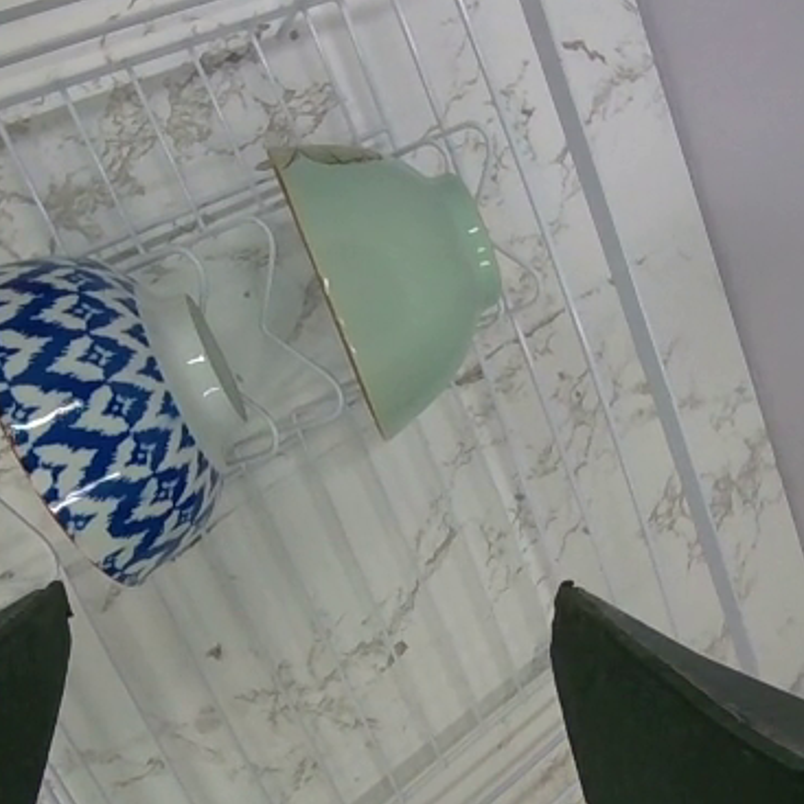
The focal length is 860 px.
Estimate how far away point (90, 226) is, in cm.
36.3
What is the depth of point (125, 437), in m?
0.245
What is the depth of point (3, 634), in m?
0.122
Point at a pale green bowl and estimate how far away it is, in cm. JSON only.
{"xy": [397, 242], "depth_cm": 29.5}
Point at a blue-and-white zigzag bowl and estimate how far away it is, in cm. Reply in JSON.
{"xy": [106, 445], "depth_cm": 24.2}
